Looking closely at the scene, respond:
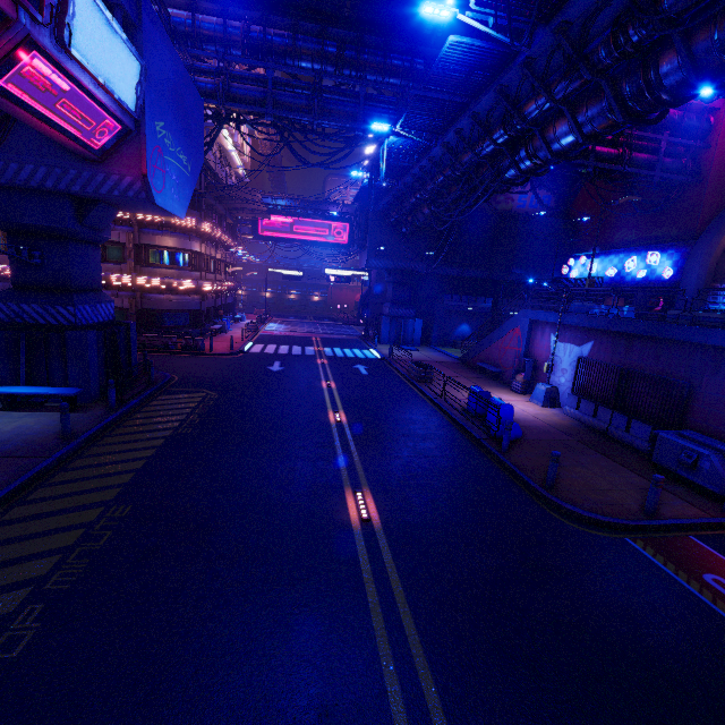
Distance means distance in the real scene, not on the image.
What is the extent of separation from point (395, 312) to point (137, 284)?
21658 millimetres

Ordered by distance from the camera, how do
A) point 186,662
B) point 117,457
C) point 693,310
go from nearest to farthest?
point 186,662
point 117,457
point 693,310

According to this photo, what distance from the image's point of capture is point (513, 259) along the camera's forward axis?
35.5 metres

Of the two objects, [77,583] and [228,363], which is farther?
[228,363]

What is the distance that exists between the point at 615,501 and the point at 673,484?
9.46 ft

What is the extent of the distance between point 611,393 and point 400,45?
69.8 feet

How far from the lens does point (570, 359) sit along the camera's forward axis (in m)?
17.8

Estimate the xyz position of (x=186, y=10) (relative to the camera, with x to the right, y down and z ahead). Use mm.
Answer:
(-9233, -18436, 19000)

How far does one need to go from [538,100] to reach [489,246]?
24.3 m

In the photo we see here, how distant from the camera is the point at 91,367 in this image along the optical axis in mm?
13406

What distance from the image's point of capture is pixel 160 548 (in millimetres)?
6914

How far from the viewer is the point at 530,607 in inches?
247

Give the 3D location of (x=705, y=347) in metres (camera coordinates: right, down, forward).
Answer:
(11.27, -0.50, 11.92)

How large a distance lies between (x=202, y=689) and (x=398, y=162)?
921 inches

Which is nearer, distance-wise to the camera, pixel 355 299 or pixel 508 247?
pixel 508 247

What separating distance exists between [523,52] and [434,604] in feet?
47.7

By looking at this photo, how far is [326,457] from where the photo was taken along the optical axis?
11.2m

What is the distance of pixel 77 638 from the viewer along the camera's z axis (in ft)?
16.8

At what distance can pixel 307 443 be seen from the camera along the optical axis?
1209 cm

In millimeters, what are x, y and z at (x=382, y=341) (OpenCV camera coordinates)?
(1928, -2038, 35250)

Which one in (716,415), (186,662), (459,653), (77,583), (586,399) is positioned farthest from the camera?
(586,399)

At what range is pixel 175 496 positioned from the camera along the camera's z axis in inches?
338

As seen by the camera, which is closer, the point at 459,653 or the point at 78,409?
the point at 459,653
